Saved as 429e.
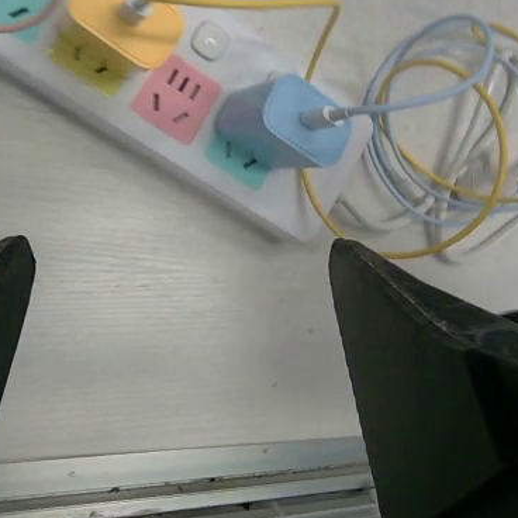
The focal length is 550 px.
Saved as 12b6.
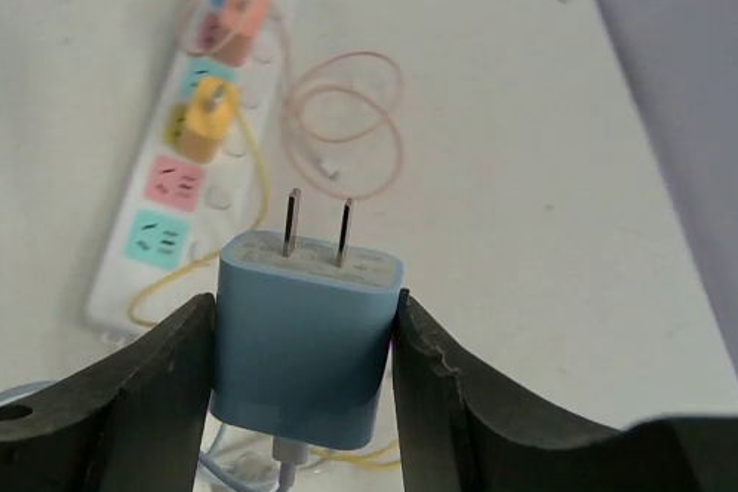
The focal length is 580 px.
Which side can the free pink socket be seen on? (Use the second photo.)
Left.

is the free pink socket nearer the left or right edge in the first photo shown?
Left.

